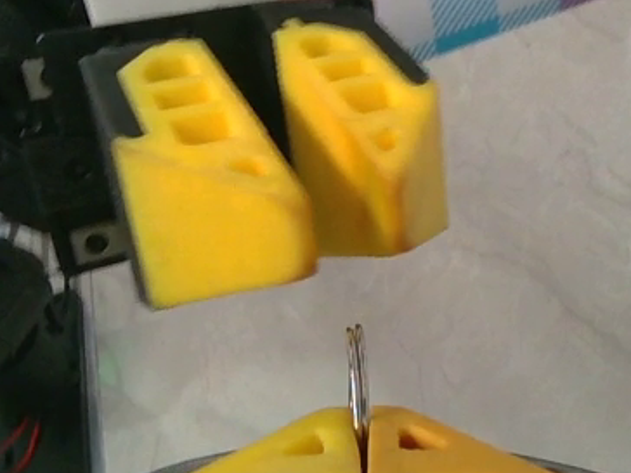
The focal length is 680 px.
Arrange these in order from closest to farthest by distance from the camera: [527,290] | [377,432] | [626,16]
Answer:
1. [377,432]
2. [527,290]
3. [626,16]

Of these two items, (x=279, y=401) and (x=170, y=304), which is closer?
(x=170, y=304)

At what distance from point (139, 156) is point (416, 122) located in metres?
0.051

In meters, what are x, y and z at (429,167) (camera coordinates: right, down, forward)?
(0.021, -0.013, 0.125)

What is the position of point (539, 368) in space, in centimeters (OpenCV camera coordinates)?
(15.6, 9.1, 47.0)

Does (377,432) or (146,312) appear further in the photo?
(146,312)

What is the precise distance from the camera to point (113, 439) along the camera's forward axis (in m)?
0.512

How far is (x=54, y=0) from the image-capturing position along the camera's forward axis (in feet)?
0.699

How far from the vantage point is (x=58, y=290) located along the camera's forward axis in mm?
620

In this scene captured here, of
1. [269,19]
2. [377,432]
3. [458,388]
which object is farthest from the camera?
[458,388]

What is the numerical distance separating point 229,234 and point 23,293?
39.8 centimetres

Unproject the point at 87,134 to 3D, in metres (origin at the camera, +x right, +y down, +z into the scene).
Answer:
(-0.055, -0.025, 0.167)

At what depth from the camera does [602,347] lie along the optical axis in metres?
0.469

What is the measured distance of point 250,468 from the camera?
0.250ft

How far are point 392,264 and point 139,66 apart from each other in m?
0.441

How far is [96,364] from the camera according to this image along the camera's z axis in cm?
56.5

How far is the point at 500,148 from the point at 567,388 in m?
0.260

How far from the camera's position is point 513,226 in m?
0.564

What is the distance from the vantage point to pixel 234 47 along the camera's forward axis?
171 mm

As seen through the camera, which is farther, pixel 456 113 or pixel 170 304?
pixel 456 113

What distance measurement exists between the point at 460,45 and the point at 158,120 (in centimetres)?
77.7

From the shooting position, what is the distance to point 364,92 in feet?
0.451
